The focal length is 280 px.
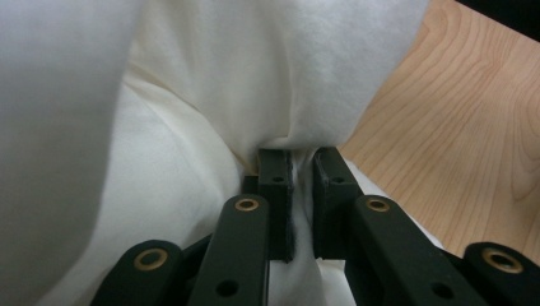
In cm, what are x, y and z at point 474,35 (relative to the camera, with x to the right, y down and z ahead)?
(20.9, -12.1, 28.1)

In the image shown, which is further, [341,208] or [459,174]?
[459,174]

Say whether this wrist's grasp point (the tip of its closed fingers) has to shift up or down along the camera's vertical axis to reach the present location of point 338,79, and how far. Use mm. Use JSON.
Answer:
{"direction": "up", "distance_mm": 26}

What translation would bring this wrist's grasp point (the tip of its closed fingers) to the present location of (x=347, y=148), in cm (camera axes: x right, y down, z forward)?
(3.7, -0.5, 5.9)

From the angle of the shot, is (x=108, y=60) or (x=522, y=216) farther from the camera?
(x=522, y=216)

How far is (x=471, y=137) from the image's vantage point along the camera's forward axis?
19.3cm

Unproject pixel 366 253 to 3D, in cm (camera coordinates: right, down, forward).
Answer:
(2.2, 2.3, 6.4)

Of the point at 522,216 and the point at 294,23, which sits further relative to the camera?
the point at 522,216

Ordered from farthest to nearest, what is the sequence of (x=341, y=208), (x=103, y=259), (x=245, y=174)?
(x=245, y=174), (x=103, y=259), (x=341, y=208)

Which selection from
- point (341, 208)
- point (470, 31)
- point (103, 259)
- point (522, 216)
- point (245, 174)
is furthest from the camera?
point (470, 31)

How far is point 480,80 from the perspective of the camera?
0.234 meters

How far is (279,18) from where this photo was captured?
3.49 inches

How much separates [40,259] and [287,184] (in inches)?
3.47

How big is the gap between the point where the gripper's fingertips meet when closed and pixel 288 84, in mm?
30

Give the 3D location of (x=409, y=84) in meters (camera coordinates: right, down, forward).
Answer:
(0.110, -0.054, 0.218)

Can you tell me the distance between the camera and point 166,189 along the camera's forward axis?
0.117 metres

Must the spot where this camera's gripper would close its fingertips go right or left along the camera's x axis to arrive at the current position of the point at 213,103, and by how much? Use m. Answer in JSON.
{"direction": "left", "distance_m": 0.037}

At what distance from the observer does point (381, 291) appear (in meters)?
0.058

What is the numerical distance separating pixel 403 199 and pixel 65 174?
164mm

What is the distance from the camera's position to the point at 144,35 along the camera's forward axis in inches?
5.48

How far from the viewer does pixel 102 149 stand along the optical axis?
0.122 metres

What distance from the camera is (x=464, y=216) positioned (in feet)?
0.507

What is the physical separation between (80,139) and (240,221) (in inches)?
3.73

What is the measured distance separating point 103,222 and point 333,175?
0.292ft

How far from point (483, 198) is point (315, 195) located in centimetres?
13.5

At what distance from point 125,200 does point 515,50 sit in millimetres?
363

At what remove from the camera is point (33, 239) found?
9.4cm
